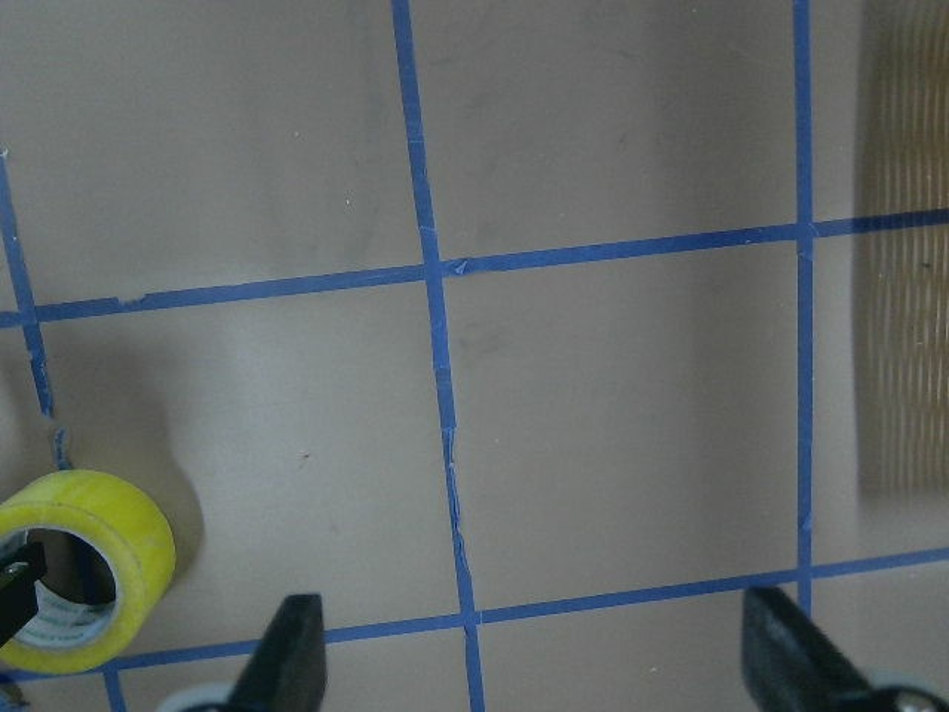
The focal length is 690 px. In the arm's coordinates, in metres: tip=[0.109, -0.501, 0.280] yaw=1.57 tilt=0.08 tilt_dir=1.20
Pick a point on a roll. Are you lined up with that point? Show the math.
Roll: pixel (91, 505)
Where the gripper would land: (467, 390)
Offset right in the image ≈ -0.221 m
Offset up in the image ≈ -0.051 m
Image right, in the arm's axes = (cos(yaw), sin(yaw)) = (cos(1.57), sin(1.57)) = (0.001, 1.000)
Image up, in the arm's axes = (-sin(yaw), cos(yaw)) = (-1.000, 0.001)
Move = offset right * image right + offset up * image up = -0.221 * (0.001, 1.000) + (-0.051) * (-1.000, 0.001) = (0.051, -0.221) m
Goal = tip + move = (0.109, -0.501) + (0.051, -0.221) = (0.160, -0.722) m
Distance to move = sqrt(0.051^2 + (-0.221)^2) = 0.227 m
Lined up (within 0.02 m)? 0.227 >= 0.02, so no
